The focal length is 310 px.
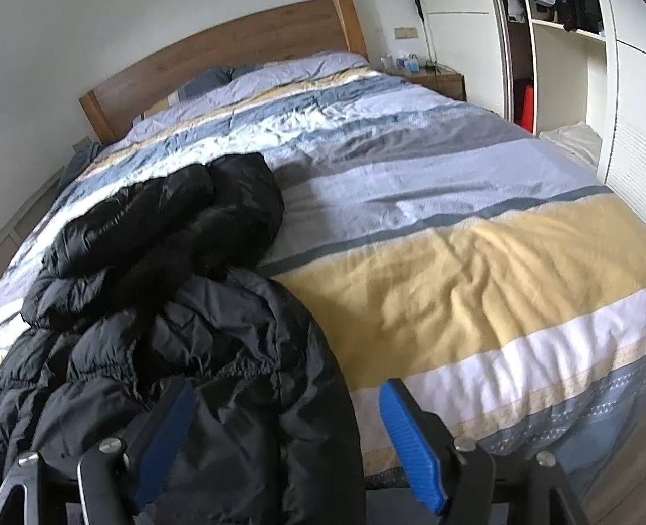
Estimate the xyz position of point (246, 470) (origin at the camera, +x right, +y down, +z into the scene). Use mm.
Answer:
(-41, 118, 143)

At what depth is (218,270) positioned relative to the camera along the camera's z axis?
0.342 meters

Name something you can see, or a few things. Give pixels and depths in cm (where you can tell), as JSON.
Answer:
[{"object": "wardrobe", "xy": [559, 20]}, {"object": "bed", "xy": [468, 243], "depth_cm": 34.9}, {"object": "nightstand", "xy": [433, 76], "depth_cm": 151.9}]

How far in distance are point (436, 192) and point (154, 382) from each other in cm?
42.6

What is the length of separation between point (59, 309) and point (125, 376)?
176mm

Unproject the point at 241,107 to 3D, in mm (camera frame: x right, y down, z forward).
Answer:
(-341, -708, 1241)

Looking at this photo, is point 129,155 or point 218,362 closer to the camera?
point 218,362

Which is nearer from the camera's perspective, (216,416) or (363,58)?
(216,416)

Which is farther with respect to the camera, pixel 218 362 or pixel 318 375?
pixel 218 362

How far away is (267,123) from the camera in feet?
2.929

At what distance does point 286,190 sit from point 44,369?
0.453 meters

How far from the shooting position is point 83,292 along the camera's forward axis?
11.40 inches

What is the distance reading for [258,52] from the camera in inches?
61.45

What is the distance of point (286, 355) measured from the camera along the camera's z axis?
0.761 feet

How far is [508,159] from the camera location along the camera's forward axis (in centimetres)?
46.0

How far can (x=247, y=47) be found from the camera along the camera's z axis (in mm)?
1526

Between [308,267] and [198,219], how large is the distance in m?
0.145

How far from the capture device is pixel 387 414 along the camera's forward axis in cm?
10.0
